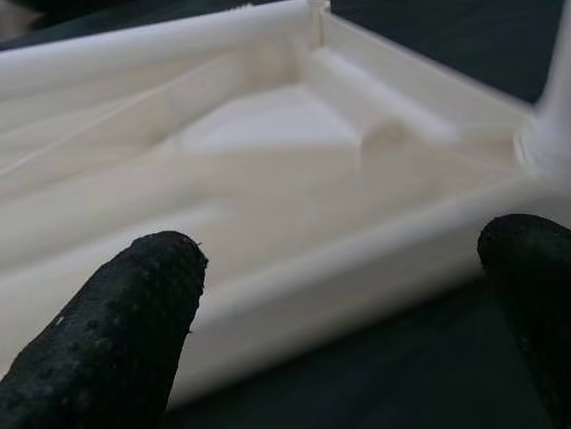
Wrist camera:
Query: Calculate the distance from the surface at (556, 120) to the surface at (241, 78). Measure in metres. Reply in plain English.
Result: About 0.236 m, straight-line.
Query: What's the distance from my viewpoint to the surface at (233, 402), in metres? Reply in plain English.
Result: About 0.148 m from the camera.
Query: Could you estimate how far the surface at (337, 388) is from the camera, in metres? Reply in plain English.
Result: 0.144 m from the camera.
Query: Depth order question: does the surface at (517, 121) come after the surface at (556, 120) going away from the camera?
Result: yes
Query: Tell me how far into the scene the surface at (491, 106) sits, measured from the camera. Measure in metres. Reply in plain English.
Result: Maybe 0.201 m.
